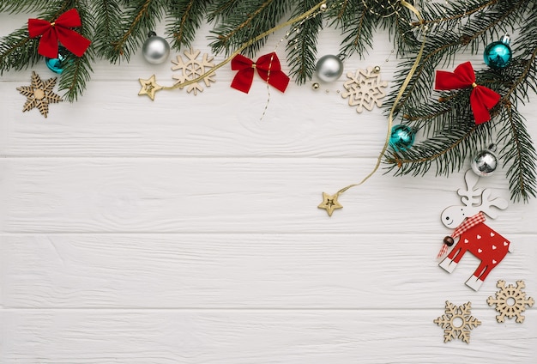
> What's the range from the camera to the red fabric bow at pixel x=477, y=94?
About 83.4cm.
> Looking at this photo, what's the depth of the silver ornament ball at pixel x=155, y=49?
About 86.5cm.
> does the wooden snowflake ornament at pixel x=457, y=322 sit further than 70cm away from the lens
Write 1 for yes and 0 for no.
1
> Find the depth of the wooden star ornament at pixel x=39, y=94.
About 88.5cm.
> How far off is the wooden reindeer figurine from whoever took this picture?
About 89.0cm.
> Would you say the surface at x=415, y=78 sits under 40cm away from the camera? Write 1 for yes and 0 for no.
0
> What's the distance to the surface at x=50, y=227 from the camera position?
About 89.3cm.
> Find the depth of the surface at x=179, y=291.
About 89.6cm.
